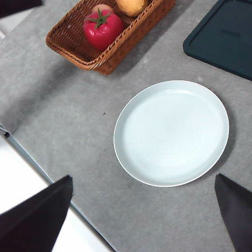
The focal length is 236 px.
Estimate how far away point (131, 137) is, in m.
0.40
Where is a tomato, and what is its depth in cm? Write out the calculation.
Pixel: (102, 27)
Endpoints: (88, 41), (114, 13)
Span in the image = sqrt((114 - 88)^2 + (41 - 13)^2) = 38 px
Physical span: about 7.9 cm
Depth = focal length * physical span / span in the image = 236 * 7.9 / 38 = 49.1 cm
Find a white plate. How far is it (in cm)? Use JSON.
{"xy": [171, 133], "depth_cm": 38.2}
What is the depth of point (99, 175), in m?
0.40
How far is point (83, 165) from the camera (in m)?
0.41
